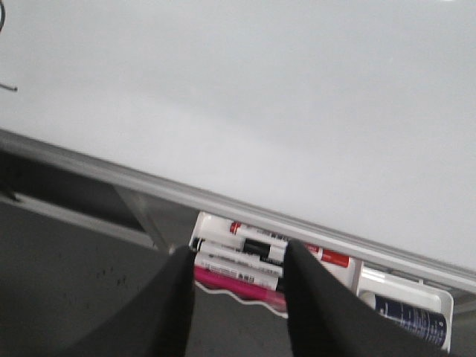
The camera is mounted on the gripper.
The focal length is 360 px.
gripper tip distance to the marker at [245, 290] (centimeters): 32.1
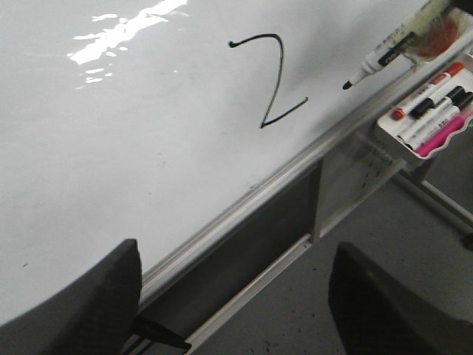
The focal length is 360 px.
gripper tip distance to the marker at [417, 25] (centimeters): 19.8
